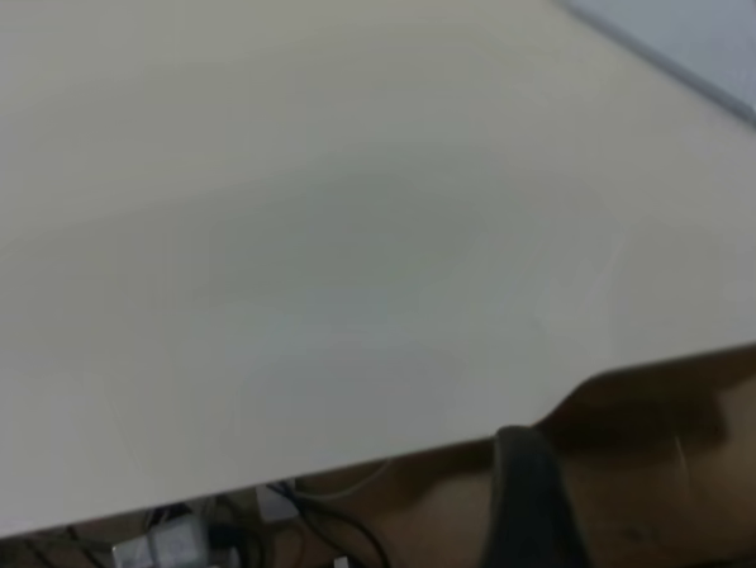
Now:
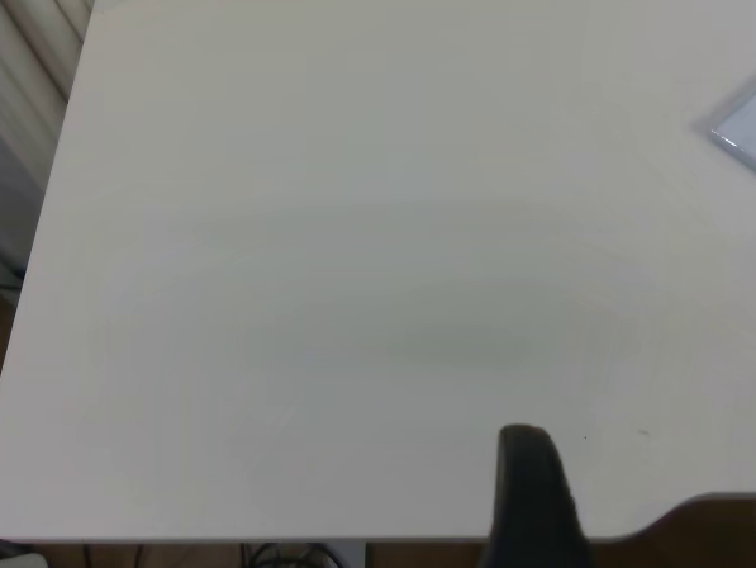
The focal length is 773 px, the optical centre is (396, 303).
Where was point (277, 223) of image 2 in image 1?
[124, 159]
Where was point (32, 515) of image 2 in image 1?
out of view
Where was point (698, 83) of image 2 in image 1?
out of view
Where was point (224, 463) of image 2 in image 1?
[120, 431]
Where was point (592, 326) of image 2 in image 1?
[474, 222]
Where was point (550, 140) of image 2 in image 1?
[405, 22]
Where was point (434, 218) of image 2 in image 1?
[296, 129]
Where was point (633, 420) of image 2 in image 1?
[526, 311]
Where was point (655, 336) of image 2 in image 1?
[537, 223]
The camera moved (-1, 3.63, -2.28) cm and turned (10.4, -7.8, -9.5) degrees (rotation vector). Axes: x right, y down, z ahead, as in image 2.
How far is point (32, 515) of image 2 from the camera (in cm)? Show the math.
Same point in image 1: out of view, so can't triangulate
Depth by eye ~ 47.0 cm
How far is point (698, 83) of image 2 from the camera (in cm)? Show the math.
Same point in image 1: out of view, so can't triangulate
Depth by eye ~ 57.7 cm
